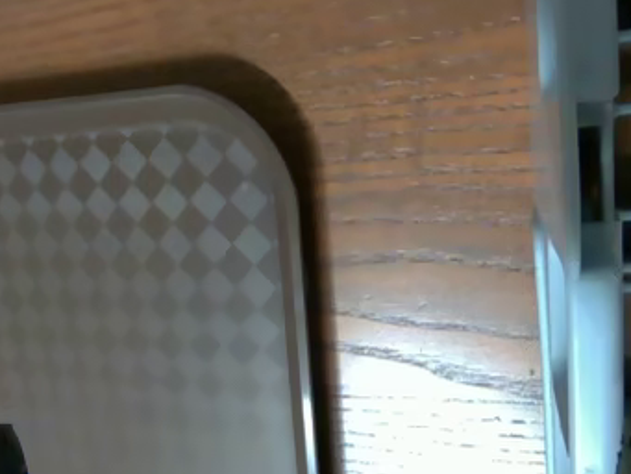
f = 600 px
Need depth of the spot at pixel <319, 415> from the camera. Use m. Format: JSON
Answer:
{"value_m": 0.246}
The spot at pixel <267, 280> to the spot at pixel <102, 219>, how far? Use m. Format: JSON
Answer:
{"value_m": 0.081}
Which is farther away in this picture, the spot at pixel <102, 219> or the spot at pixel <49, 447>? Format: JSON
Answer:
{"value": "spot at pixel <49, 447>"}
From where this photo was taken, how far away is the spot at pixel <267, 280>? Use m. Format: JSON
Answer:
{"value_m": 0.238}
